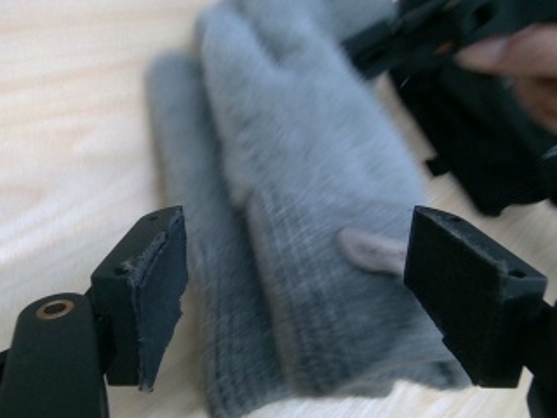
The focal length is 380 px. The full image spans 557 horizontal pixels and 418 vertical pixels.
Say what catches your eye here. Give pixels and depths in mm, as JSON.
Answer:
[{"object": "knitted cuff", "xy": [312, 288], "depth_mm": 132}]

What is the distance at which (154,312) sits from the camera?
0.077 metres

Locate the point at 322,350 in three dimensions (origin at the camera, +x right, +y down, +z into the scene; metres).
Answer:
(0.014, 0.046, 0.123)

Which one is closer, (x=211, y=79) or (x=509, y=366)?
(x=509, y=366)

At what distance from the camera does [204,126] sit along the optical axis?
0.618 feet

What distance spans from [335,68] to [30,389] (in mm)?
168

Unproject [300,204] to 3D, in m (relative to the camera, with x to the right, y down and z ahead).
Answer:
(0.008, -0.002, 0.145)

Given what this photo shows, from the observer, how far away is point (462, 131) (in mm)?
276

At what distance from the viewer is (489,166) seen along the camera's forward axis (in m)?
0.264

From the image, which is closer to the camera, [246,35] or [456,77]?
[246,35]

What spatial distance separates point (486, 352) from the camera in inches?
2.91

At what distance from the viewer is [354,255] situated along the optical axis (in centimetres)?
13.7

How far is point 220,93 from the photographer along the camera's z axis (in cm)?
16.9

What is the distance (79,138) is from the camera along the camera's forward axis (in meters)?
0.163

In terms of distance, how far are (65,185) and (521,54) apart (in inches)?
8.09

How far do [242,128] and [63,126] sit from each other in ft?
0.260

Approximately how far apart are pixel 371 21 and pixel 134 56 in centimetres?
12.5

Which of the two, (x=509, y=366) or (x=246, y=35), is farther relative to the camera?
(x=246, y=35)
